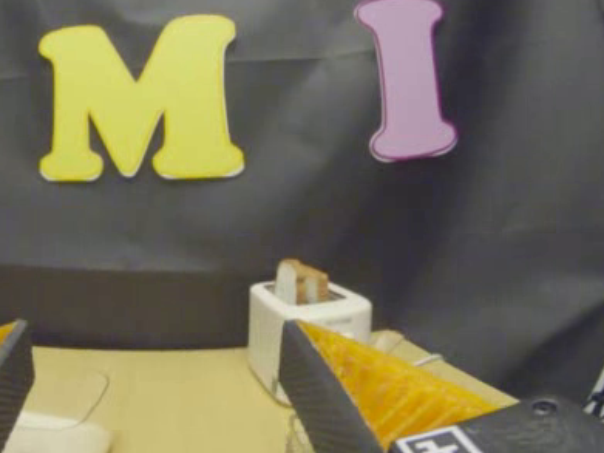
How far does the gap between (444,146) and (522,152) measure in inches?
6.27

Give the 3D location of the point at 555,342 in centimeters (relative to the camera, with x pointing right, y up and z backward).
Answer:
(45.9, -24.2, -79.6)

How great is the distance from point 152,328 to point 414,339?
45.9 cm

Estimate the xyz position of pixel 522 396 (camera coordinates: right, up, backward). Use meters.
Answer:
(0.417, -0.352, -0.805)

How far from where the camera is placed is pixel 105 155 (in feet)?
2.609

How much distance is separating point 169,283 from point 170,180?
0.638 feet

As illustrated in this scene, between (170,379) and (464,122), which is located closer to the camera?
(170,379)

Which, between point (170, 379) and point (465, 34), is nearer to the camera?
point (170, 379)

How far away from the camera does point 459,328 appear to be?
0.866 meters

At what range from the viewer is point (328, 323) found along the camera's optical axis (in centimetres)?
60.3

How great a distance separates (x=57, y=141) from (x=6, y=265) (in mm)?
269

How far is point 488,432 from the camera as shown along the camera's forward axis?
91 mm

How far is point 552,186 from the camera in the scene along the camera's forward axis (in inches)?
32.59

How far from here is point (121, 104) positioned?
791 millimetres

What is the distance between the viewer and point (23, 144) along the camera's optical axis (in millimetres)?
783

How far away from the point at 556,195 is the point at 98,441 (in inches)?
31.78

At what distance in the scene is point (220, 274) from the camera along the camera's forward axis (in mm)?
818

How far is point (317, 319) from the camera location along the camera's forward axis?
605mm

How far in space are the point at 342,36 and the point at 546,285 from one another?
1.983ft

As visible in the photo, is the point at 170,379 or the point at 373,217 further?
the point at 373,217

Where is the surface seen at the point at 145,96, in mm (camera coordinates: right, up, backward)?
(-255, 246, -793)
